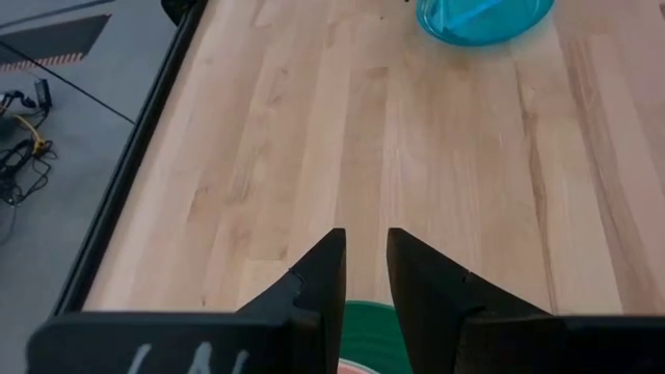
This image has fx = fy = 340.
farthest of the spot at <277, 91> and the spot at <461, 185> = spot at <277, 91>
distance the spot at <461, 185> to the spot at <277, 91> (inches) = 10.8
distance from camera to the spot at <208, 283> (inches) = 14.1
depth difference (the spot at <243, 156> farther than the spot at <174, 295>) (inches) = 2.4
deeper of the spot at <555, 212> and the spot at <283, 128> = spot at <283, 128>
